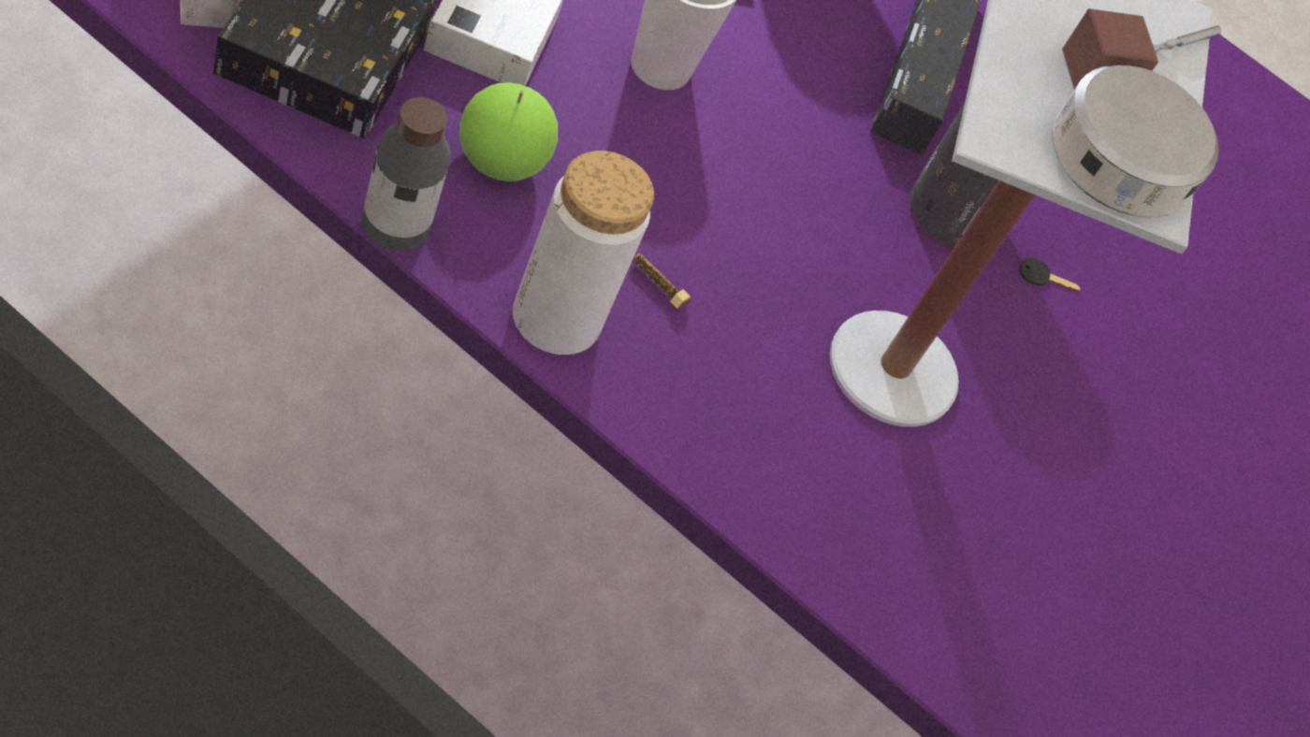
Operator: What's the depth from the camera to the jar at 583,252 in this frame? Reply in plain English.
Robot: Around 44 inches.
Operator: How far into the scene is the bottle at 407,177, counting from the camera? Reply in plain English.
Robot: It's 46 inches away.
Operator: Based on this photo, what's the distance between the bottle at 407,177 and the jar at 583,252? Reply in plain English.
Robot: Roughly 5 inches.
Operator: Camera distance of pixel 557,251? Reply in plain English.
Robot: It's 45 inches away.
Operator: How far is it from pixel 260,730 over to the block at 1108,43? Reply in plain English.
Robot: Roughly 23 inches in a straight line.
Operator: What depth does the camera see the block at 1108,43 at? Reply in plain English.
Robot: I'd say 40 inches.
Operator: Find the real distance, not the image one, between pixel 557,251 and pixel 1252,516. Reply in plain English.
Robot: Somewhere around 21 inches.
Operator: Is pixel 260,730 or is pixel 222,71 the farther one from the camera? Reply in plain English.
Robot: Pixel 222,71 is farther.
